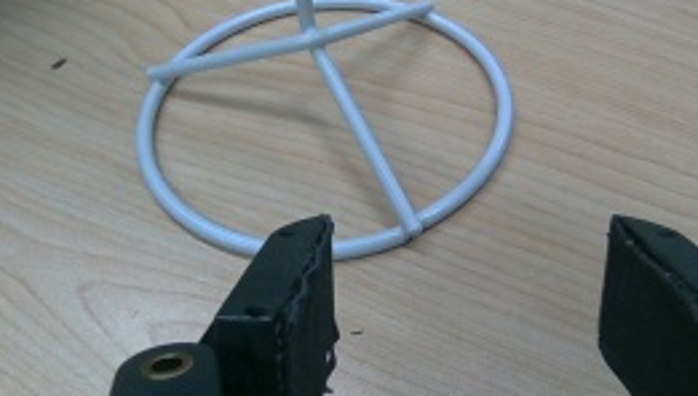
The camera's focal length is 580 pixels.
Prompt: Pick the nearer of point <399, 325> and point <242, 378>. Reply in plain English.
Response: Pretty sure it's point <242, 378>.

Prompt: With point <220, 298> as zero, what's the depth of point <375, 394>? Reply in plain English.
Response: About -0.9 inches.

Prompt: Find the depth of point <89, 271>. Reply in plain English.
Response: The camera is 7.3 inches from point <89, 271>.

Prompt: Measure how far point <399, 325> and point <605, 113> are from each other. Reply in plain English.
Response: roughly 4.5 inches

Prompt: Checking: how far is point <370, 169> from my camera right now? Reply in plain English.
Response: Roughly 7.9 inches.

